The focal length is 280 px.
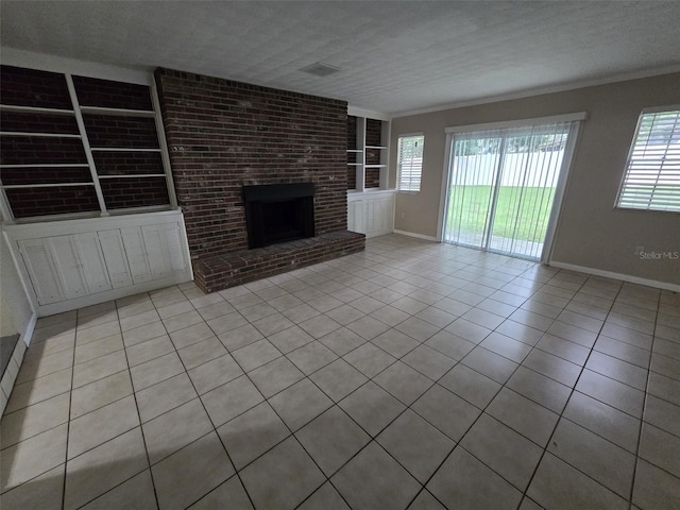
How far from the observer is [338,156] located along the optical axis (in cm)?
488

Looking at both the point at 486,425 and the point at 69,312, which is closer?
the point at 486,425

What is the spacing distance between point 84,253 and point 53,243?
0.82ft

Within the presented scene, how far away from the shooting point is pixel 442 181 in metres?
5.25

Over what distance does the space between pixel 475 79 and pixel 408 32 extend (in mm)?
1635

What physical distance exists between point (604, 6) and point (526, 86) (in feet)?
6.85

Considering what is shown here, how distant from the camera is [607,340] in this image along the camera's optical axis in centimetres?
246

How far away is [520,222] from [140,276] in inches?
214

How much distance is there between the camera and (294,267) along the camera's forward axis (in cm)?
416

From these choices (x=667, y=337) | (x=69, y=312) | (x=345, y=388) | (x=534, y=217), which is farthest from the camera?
(x=534, y=217)

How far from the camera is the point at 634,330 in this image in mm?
2596

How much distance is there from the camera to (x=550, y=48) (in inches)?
98.0

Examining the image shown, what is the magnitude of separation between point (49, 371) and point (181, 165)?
2.33m

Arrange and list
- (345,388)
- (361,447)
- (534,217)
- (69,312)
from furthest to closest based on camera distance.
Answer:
(534,217) → (69,312) → (345,388) → (361,447)

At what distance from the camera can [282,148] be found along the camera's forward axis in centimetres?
413

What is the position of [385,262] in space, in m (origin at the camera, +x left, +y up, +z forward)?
(-0.72, -0.13, 4.47)

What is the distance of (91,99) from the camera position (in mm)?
3018

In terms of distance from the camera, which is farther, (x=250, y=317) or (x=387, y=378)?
(x=250, y=317)

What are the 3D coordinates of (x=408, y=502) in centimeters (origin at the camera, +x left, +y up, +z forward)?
(-32, -114, 129)

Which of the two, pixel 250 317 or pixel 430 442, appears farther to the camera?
pixel 250 317

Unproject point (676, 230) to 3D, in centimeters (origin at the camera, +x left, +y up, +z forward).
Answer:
(-385, 29, 321)

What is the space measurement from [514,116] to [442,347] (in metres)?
3.81

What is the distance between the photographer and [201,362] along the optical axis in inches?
86.9
